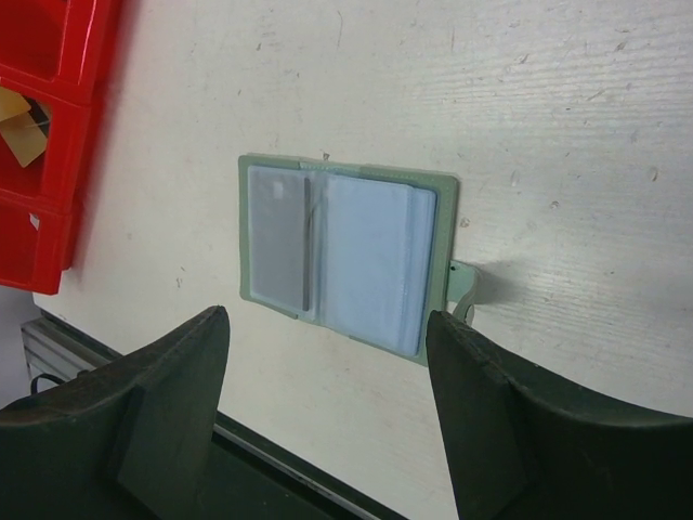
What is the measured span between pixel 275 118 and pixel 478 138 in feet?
0.445

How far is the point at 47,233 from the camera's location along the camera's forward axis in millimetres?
467

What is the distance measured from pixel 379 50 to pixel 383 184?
7.0 centimetres

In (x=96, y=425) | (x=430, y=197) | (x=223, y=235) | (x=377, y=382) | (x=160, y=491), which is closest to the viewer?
(x=96, y=425)

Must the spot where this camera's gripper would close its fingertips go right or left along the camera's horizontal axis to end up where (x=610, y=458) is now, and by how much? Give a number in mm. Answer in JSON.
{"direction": "right", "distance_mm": 36}

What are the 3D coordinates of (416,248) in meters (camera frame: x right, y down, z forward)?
(0.037, -0.006, 0.250)

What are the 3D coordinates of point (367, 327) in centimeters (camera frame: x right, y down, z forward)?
(1.3, 4.1, 28.3)

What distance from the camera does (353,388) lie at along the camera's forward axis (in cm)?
30.6

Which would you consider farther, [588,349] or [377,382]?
[377,382]

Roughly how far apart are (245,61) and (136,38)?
5.20 inches

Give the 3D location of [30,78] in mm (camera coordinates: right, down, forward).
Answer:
(-251, -144, 364)

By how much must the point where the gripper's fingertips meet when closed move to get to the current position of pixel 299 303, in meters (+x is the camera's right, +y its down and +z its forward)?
(-0.025, 0.012, 0.167)

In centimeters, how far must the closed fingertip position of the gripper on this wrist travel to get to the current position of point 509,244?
11.6

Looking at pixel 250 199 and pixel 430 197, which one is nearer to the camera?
pixel 430 197

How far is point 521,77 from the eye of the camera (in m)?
0.207

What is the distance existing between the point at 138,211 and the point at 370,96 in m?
0.270

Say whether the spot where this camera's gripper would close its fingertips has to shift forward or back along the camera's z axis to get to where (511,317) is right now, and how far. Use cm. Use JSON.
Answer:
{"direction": "forward", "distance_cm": 8.2}

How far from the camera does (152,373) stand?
0.291ft

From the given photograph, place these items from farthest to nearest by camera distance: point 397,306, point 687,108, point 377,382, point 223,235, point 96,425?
point 223,235, point 377,382, point 397,306, point 687,108, point 96,425

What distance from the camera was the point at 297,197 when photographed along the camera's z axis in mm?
291

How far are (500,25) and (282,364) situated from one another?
0.831ft

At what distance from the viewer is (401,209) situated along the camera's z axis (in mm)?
247

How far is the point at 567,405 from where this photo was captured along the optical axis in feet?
0.238

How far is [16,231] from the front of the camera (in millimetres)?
537

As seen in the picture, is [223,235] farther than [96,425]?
Yes

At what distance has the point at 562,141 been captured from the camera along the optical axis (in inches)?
7.97

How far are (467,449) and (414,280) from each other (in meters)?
0.154
